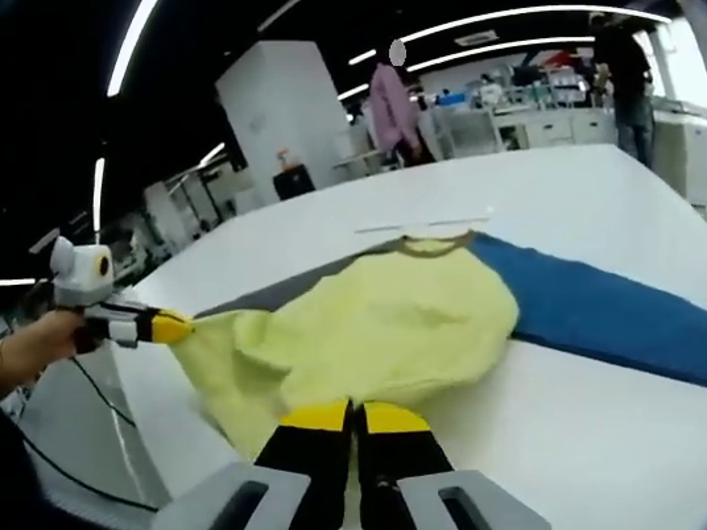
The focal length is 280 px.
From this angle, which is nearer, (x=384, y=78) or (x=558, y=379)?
(x=558, y=379)

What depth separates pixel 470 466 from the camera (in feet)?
0.44

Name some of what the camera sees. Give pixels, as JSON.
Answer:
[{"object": "blue sleeve", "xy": [629, 321]}]

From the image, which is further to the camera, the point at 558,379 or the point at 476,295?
the point at 476,295

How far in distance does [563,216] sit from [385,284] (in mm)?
311

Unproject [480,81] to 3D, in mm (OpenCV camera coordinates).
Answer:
(2637, -3815, 4438)

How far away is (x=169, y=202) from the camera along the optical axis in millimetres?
4541

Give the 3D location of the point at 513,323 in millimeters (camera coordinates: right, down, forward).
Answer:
(144, 52, 219)

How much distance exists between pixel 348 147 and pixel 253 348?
262.6 cm

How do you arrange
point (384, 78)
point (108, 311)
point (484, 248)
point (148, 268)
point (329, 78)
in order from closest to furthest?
point (108, 311) → point (484, 248) → point (384, 78) → point (329, 78) → point (148, 268)

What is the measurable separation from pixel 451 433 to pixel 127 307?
0.35m

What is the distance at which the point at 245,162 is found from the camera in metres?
3.16

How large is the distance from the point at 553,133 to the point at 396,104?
123.1cm

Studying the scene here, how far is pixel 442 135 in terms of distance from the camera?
6.878ft

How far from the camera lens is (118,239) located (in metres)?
3.79

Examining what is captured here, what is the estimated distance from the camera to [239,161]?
10.485 ft

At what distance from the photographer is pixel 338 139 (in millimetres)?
2602

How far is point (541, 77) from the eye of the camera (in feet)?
11.52
